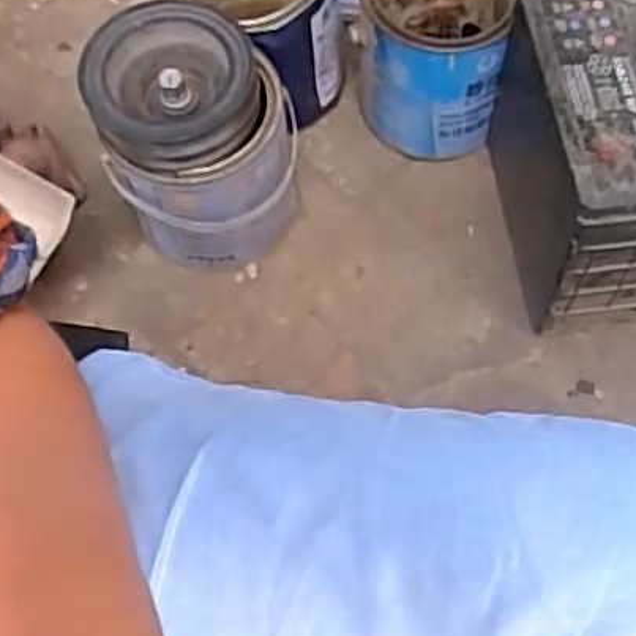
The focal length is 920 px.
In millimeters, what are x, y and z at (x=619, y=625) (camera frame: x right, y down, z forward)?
(97, 100, 283)

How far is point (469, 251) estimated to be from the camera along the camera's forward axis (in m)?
0.903

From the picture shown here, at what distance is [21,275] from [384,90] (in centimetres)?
65.2

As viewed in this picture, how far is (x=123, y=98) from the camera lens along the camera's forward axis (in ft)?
2.579

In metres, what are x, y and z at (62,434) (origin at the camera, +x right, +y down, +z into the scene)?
(-0.073, 0.034, 0.269)

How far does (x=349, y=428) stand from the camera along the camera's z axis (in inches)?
14.77

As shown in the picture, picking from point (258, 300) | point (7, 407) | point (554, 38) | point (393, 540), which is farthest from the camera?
point (258, 300)

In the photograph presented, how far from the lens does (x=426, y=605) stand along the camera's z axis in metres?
0.309

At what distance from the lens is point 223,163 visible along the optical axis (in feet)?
2.553

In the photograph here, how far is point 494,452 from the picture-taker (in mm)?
331

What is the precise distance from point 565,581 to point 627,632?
0.025 metres

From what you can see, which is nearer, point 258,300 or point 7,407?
point 7,407

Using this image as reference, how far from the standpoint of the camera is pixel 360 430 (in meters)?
0.371

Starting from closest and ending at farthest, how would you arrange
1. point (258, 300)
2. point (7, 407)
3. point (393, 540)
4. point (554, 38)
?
1. point (7, 407)
2. point (393, 540)
3. point (554, 38)
4. point (258, 300)

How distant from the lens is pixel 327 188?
937 mm

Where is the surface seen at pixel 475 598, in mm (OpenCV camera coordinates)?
(54, 96, 303)

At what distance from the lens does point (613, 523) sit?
0.290m

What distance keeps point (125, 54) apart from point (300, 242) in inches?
9.11

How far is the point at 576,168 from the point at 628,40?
13.8 cm

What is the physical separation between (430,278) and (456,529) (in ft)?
1.915

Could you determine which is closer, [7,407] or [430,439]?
[7,407]

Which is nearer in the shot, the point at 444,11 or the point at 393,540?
the point at 393,540

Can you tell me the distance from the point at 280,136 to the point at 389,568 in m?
0.555
